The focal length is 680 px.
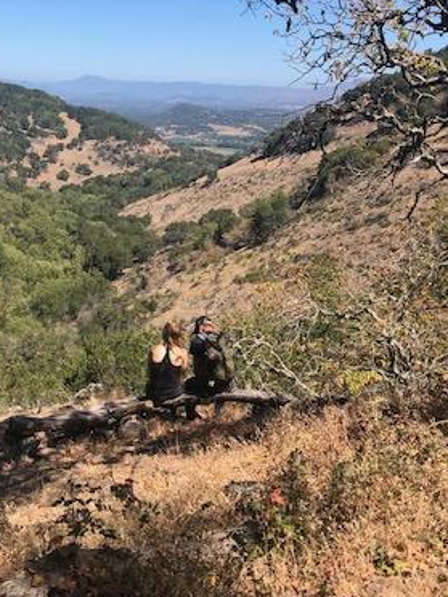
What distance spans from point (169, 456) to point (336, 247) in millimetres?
31661

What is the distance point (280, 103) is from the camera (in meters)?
8.67

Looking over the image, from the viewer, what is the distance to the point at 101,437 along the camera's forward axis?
355 inches

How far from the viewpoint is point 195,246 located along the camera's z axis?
64.4 meters

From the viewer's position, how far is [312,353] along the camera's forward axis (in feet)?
40.0

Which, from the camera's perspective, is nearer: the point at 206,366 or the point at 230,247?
the point at 206,366

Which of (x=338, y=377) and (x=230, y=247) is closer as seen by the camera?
(x=338, y=377)

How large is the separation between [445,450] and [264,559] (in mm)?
1808

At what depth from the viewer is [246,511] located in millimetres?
5442

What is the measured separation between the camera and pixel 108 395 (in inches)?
472

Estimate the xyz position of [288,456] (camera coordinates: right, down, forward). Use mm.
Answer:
(626, 1556, 6836)

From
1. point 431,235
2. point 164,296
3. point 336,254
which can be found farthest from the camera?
point 164,296

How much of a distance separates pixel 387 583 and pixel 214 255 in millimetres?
56179

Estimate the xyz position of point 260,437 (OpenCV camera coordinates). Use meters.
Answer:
(0.40, 1.53, 7.61)

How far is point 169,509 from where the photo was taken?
5.70 m

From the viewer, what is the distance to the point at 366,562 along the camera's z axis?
454cm

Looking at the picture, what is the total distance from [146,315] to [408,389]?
42.8 m

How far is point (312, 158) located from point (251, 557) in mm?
74300

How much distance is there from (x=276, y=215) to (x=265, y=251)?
28.3ft

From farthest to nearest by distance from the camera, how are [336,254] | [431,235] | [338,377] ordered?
[336,254] → [431,235] → [338,377]

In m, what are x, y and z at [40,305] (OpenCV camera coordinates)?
(-16.38, 0.63, 59.86)

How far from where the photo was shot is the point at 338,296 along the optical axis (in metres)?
13.6

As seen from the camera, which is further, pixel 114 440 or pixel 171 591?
pixel 114 440
